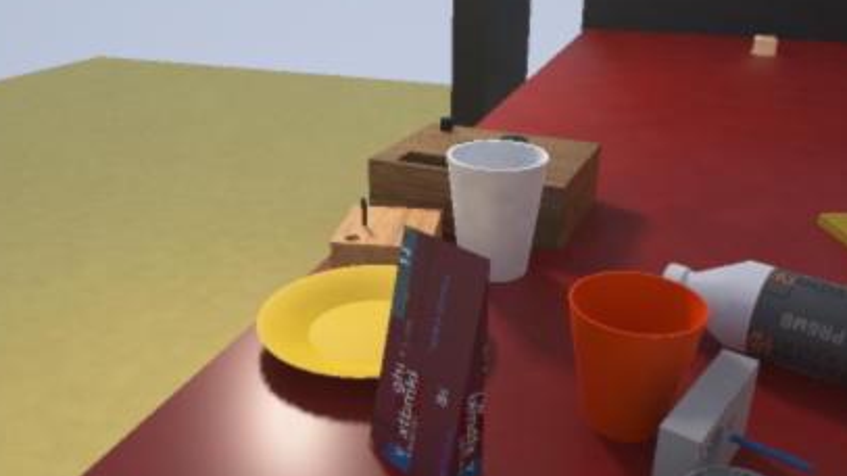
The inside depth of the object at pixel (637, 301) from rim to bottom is 7.8 cm.
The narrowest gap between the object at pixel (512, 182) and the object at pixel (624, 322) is 14.8 cm.
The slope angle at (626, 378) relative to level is 79°.
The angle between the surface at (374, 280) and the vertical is 68°.
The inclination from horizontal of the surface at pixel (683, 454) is 90°.
